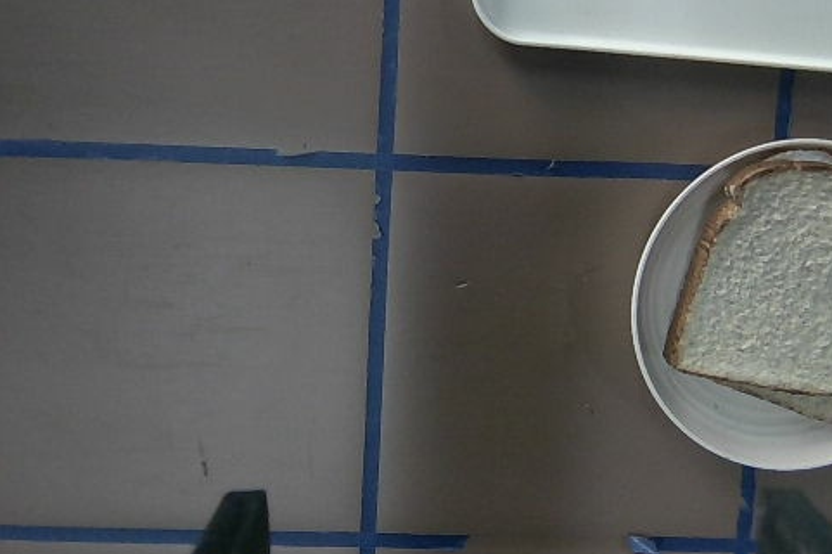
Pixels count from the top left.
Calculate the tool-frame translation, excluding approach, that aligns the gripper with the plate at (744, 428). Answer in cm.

right: 17.2 cm, then down: 10.8 cm

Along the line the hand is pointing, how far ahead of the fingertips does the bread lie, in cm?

approx. 30.2 cm

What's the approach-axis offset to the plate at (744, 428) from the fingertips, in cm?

approx. 32.9 cm

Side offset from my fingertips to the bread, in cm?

right: 18.0 cm

